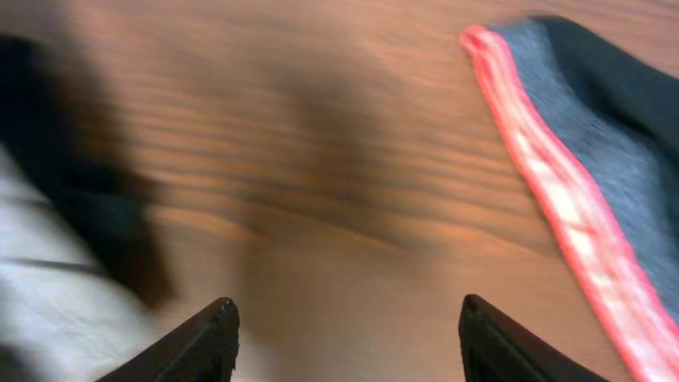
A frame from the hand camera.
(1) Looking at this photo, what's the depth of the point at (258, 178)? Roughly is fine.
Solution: ~0.20 metres
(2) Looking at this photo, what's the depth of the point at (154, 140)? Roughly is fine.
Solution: ~0.20 metres
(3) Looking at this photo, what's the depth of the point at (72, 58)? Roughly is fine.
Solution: ~0.21 metres
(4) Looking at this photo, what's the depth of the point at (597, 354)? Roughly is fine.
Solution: ~0.20 metres
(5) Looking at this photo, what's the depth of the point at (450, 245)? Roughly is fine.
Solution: ~0.20 metres
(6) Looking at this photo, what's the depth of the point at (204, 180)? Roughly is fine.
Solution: ~0.20 metres
